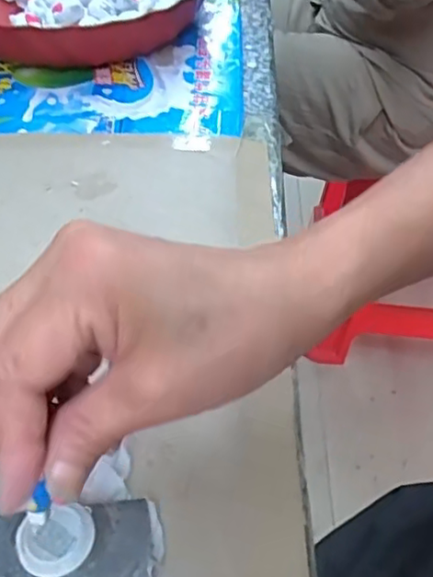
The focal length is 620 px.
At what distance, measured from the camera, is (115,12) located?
54.8 centimetres

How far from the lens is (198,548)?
25.4 cm

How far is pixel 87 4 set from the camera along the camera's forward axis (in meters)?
0.546

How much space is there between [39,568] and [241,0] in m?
0.585

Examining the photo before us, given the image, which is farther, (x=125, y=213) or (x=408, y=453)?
(x=408, y=453)

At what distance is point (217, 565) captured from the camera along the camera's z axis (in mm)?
252

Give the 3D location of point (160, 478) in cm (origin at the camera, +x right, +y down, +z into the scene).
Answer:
(-2.4, 8.2, 26.7)

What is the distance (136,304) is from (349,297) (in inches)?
3.17

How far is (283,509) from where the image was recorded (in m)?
0.273

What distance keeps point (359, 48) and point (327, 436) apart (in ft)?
2.114

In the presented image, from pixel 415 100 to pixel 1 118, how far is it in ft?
1.796

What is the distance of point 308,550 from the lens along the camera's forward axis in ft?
0.867

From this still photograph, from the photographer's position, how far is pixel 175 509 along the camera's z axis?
26.2cm

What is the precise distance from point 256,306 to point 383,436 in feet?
3.301

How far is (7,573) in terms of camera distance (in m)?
0.225

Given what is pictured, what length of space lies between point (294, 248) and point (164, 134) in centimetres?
25.1

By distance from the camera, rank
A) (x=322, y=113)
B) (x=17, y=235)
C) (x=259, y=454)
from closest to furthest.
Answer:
(x=259, y=454) < (x=17, y=235) < (x=322, y=113)

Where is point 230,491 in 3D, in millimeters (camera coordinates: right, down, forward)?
(6, 90, 273)

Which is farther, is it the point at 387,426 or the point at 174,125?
the point at 387,426

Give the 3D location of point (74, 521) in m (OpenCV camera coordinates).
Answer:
(-0.055, 0.090, 0.238)

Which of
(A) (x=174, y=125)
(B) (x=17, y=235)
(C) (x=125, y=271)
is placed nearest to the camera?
(C) (x=125, y=271)

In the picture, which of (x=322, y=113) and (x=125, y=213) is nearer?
(x=125, y=213)

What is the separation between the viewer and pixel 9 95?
494 millimetres
